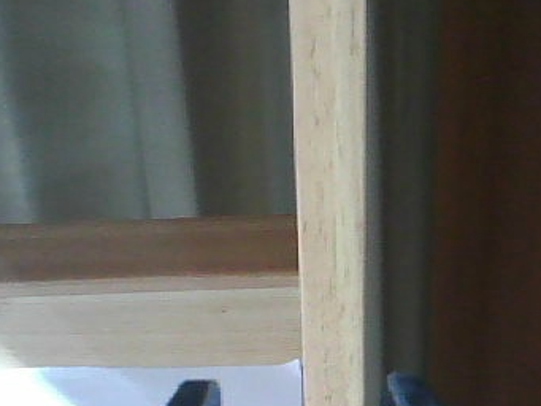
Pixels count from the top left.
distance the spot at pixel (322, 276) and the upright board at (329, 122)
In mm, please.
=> 32
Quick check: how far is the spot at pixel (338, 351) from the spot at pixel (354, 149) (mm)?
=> 44
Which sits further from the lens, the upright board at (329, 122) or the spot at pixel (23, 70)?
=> spot at pixel (23, 70)
